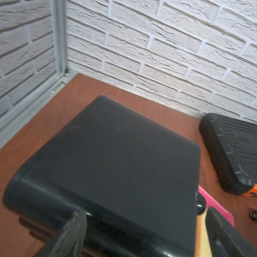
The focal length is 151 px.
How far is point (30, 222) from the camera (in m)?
0.12
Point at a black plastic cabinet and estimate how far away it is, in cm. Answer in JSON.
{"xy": [110, 162], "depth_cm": 15.5}
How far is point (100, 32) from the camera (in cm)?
52.7
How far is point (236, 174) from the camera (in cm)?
40.1
